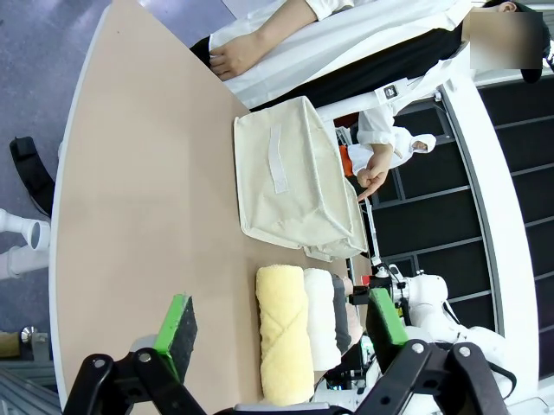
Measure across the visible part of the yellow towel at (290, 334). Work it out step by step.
Real span: about 7.3 cm
Edges: (260, 336), (308, 333)
Span in pixels = sqrt((308 - 260)^2 + (336 - 333)^2) = 48 px
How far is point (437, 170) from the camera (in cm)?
390.3
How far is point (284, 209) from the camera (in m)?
0.48
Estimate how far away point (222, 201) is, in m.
0.45
